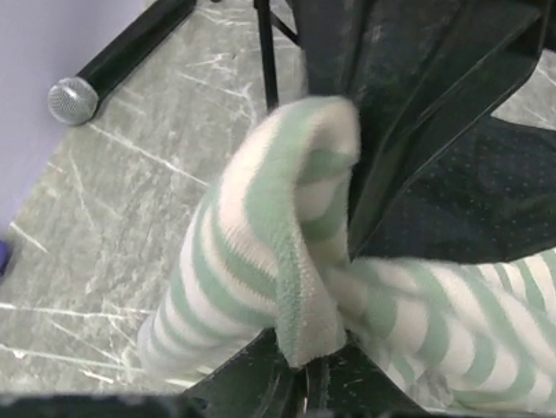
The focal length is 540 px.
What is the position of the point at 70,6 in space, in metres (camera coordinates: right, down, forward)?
(-0.234, -0.230, 0.655)

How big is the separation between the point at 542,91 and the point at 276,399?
0.591 metres

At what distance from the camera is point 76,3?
66.3 centimetres

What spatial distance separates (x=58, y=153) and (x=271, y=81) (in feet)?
0.928

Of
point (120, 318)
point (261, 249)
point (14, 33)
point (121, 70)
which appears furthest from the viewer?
point (121, 70)

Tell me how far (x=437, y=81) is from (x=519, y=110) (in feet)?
1.635

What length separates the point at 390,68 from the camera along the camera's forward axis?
0.105 m

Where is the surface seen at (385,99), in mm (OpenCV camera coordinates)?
(22, -22, 109)

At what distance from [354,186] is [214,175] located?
1.592 feet

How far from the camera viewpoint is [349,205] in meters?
0.125

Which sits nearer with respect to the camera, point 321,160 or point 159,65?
point 321,160

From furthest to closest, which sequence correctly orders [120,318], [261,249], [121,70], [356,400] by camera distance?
[121,70]
[120,318]
[261,249]
[356,400]

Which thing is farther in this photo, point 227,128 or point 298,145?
point 227,128

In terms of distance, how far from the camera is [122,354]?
1.700 ft

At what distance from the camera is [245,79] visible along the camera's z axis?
660mm

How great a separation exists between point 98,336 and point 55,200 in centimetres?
17.7

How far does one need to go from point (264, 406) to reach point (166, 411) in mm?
43

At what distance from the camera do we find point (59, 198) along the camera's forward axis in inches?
24.64

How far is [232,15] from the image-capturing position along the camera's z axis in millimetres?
718

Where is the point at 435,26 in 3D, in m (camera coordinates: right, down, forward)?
(0.029, -0.033, 0.097)

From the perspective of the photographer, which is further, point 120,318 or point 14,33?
point 14,33

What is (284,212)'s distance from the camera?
0.093 metres

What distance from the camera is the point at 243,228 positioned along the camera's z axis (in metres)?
0.097
